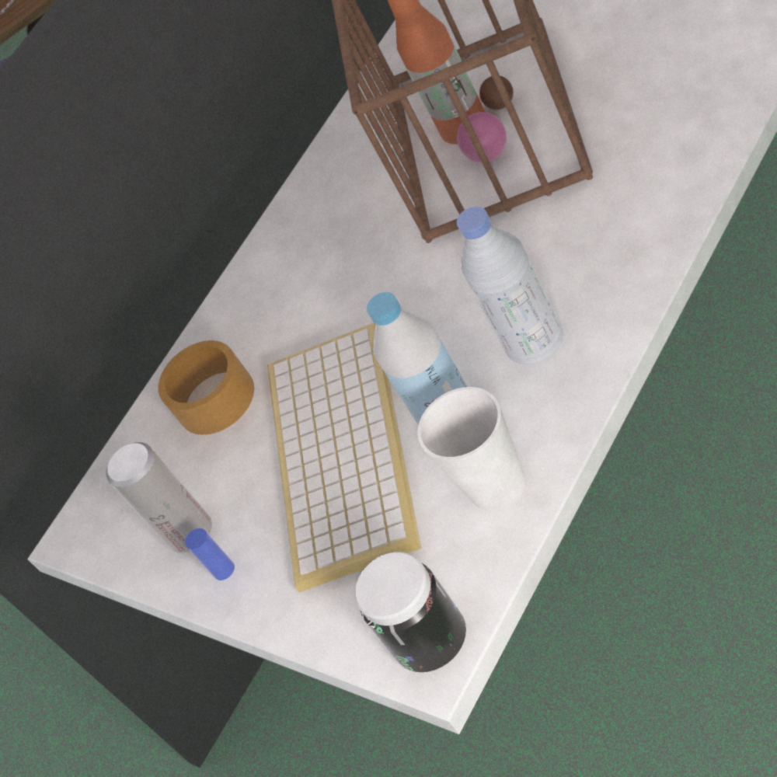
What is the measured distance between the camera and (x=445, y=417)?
1.510 metres

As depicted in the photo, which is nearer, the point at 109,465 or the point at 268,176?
the point at 109,465

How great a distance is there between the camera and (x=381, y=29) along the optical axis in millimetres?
2272

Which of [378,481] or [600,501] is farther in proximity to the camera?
[600,501]

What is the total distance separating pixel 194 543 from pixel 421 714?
29.2cm

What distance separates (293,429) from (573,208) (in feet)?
1.272

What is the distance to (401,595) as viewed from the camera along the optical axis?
1385 mm

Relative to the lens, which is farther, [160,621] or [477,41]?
[160,621]

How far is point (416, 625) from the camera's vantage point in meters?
1.388

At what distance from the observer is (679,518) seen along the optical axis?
221.1 cm

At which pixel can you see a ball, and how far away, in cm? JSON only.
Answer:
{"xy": [486, 134], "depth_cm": 179.0}

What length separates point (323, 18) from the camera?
7.106 feet

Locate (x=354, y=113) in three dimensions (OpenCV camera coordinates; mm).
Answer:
(-35, -284, 1646)

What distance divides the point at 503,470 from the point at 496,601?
12.1 cm

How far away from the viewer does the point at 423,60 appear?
5.818ft

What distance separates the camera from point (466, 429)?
1528 mm

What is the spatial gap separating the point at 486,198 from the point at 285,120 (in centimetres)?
45.2

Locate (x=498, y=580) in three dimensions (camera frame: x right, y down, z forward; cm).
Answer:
(10.2, 17.8, 148.1)
